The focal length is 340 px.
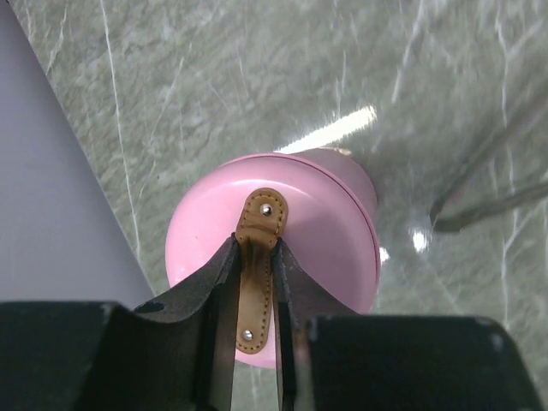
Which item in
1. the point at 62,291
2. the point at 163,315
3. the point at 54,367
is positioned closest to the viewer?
the point at 54,367

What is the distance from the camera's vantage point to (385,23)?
0.859 ft

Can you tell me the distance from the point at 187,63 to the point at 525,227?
32.4 cm

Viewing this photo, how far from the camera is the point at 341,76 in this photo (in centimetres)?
27.9

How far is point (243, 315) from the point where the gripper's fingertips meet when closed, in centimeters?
3.4

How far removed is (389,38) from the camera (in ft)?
0.863

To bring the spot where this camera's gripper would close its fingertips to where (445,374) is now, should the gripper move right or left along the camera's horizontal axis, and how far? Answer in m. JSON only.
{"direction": "right", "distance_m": 0.021}

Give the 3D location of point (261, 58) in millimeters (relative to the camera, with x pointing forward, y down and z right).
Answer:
(296, -132, -10)

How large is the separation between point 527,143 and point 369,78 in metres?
0.129

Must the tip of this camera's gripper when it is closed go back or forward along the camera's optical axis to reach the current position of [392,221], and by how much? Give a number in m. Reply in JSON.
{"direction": "forward", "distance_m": 0.142}

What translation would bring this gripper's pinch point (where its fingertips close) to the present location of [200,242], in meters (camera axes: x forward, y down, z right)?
(0.010, -0.001, -0.028)

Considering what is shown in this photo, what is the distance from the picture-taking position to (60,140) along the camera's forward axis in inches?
15.17

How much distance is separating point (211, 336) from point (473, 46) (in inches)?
11.11

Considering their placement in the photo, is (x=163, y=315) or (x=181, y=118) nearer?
(x=163, y=315)

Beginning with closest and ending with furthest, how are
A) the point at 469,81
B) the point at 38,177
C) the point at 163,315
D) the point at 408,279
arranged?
the point at 163,315 → the point at 469,81 → the point at 408,279 → the point at 38,177

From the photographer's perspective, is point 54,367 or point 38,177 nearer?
point 54,367

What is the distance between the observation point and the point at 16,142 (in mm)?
345

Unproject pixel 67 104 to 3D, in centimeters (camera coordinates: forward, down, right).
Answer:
(36.7, -11.5, -22.8)

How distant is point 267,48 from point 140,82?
136 mm

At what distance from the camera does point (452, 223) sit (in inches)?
10.90

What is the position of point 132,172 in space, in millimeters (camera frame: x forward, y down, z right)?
(360, -38, -151)

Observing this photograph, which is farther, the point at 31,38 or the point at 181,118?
the point at 31,38

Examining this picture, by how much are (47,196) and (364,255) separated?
346 millimetres

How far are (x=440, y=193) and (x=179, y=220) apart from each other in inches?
8.52

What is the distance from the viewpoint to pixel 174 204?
1.156 ft

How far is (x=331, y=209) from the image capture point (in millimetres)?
145

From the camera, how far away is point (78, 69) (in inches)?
13.92
